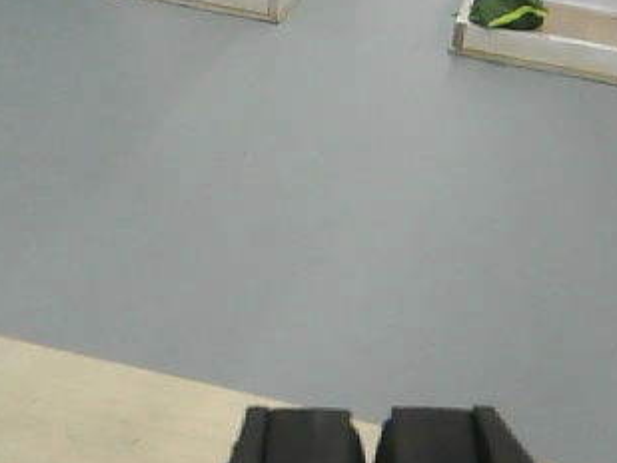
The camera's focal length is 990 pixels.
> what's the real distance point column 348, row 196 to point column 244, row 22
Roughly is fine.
~0.9 meters
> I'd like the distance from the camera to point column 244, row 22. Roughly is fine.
~2.7 meters
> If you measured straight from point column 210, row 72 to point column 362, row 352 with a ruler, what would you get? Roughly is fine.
~1.1 meters
